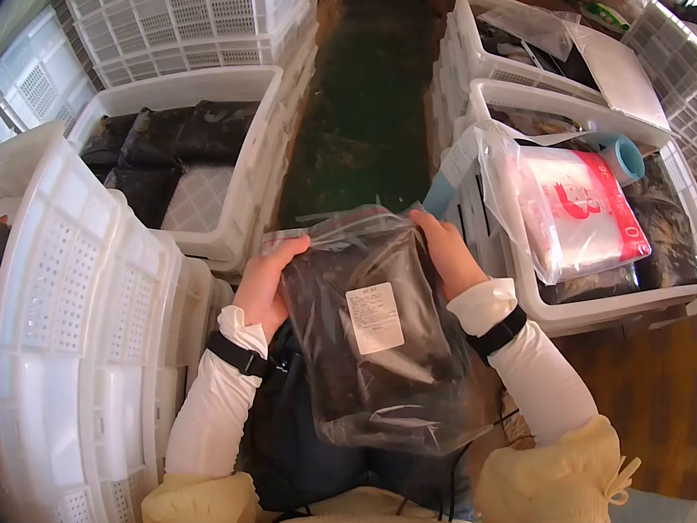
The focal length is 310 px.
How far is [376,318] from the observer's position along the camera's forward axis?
32.0cm

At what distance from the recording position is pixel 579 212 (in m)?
0.341

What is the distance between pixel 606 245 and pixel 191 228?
0.692 m

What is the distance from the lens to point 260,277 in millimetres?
309

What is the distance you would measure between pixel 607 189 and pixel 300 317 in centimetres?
49.7

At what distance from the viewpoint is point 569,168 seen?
36.5 cm

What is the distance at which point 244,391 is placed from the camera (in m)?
0.284

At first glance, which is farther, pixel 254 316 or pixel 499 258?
pixel 499 258

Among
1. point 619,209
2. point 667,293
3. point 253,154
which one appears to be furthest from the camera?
point 253,154

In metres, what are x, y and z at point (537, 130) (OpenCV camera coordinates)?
(0.315, -0.231, 0.430)

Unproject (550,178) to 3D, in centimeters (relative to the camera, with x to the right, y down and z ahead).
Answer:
(27.5, -11.9, 35.5)

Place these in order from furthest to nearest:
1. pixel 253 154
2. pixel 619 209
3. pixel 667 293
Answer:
pixel 253 154 > pixel 619 209 > pixel 667 293

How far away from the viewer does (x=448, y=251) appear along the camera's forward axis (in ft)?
1.040

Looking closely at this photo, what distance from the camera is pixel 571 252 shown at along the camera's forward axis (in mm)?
313

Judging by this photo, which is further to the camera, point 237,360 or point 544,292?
point 544,292

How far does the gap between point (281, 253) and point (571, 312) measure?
0.335 m

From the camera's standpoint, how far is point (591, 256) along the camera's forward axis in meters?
0.312

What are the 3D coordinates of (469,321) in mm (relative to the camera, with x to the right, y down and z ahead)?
(126, 63, 305)

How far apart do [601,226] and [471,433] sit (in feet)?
1.137

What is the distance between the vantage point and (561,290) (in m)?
0.333

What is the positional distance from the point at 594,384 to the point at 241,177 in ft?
2.659

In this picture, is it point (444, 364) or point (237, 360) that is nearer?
point (237, 360)

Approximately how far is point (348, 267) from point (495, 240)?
0.232m
